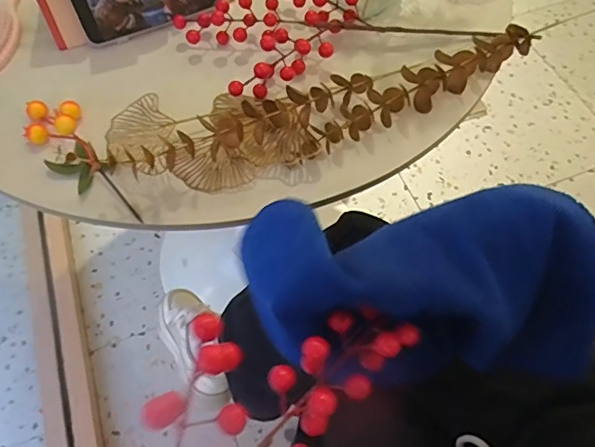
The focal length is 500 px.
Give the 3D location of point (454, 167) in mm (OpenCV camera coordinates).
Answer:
(408, -146, 1309)

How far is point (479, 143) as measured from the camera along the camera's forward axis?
4.378ft

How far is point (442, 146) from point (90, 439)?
3.422 ft

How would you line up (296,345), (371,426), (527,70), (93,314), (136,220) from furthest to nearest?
(527,70)
(93,314)
(371,426)
(136,220)
(296,345)

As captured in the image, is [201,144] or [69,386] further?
[69,386]

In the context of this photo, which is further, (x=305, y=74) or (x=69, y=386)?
(x=69, y=386)

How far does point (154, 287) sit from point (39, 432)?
364 millimetres

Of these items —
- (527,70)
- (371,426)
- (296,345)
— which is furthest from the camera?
(527,70)

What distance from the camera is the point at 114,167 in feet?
1.463

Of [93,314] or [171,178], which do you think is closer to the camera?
[171,178]

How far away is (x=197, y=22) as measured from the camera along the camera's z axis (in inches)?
20.74

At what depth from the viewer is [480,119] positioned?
1.373 m

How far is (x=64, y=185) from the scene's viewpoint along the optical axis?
446 millimetres

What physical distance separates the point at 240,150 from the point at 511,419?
0.341 metres

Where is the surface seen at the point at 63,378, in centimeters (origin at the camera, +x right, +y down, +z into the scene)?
(-46.9, 31.0, 101.1)

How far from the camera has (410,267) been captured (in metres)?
0.276

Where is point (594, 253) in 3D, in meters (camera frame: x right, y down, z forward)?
(0.185, 0.019, 0.315)

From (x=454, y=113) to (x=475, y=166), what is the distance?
2.898 ft

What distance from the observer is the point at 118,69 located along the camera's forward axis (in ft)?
1.708

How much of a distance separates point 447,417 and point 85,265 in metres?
0.946

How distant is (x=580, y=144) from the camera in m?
1.318

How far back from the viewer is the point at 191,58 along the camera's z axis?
1.732 ft

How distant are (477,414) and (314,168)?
270 millimetres
